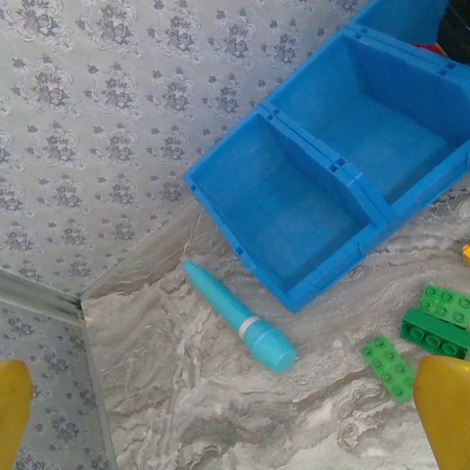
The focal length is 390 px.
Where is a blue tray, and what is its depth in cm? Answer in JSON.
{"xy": [381, 121], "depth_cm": 55.2}
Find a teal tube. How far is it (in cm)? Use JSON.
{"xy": [261, 337], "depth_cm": 46.4}
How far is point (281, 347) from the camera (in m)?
0.451
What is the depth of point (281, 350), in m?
0.449
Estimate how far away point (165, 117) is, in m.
0.584
